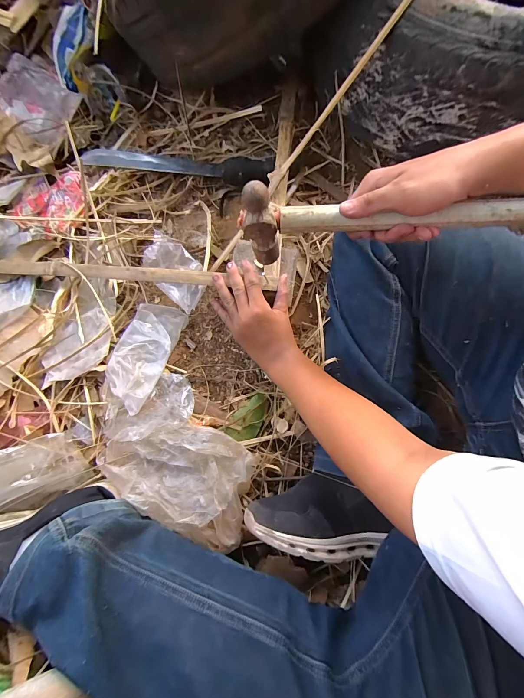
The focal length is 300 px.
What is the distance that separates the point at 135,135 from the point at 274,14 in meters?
0.331

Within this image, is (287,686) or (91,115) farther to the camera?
(91,115)

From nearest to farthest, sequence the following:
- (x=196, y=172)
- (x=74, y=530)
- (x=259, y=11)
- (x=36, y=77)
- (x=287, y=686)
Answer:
(x=287, y=686) → (x=74, y=530) → (x=259, y=11) → (x=196, y=172) → (x=36, y=77)

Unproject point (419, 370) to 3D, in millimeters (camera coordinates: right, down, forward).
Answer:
(249, 33, 474)

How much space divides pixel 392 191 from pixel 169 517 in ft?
1.501

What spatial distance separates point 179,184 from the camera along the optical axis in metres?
0.566

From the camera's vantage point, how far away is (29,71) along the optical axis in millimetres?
603

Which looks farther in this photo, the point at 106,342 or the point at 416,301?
the point at 106,342

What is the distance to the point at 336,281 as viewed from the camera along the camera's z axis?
0.464 meters

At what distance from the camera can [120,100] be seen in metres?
0.584

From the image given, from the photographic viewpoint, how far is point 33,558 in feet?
1.081

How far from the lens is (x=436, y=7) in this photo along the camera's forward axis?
38.3 centimetres

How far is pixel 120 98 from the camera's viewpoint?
1.901ft

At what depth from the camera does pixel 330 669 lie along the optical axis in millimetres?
272

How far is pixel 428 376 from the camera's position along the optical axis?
470 mm

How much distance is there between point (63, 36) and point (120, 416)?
2.188ft

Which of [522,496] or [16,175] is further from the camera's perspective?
[16,175]

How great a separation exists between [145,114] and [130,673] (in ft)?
2.857

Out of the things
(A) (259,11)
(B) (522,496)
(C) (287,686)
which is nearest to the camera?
(B) (522,496)

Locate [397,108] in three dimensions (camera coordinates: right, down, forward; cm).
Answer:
(20.7, -36.5, 45.7)

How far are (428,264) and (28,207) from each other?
2.183ft

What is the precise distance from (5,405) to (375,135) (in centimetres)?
75.0

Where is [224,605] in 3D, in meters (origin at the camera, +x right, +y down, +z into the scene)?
(-0.039, 0.267, 0.313)
